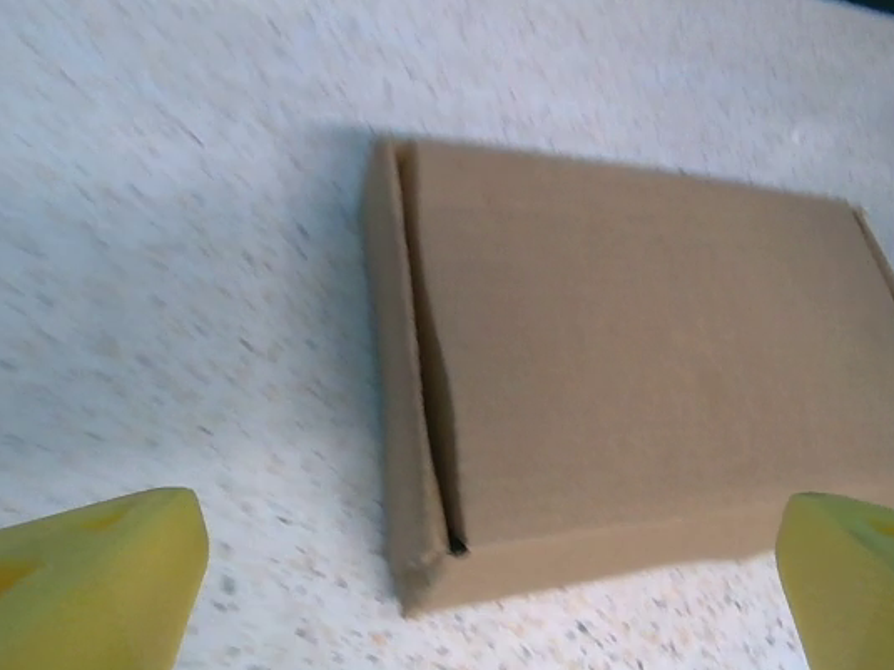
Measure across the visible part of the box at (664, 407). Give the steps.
Real size: about 17.4 cm
Edge pixels: (622, 167), (691, 560)
Apparent size = sqrt((691 - 622)^2 + (560 - 167)^2) = 399 px
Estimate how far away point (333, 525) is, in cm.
23.7
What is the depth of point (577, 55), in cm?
41.7
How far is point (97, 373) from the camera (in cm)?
22.8
